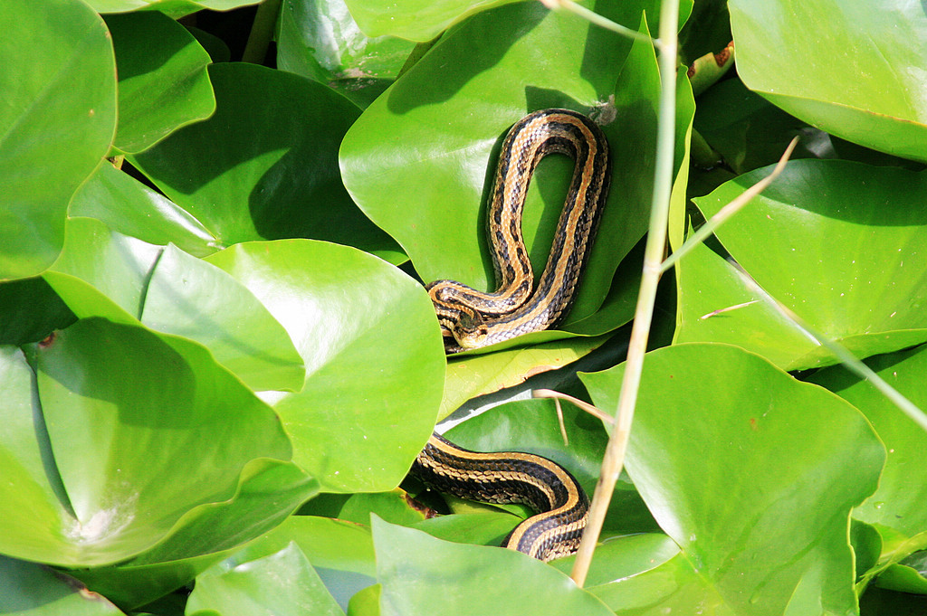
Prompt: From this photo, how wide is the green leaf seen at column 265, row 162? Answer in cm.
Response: Approx. 14.2 cm.

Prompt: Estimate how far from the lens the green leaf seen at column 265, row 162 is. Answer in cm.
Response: Approx. 57.1 cm.

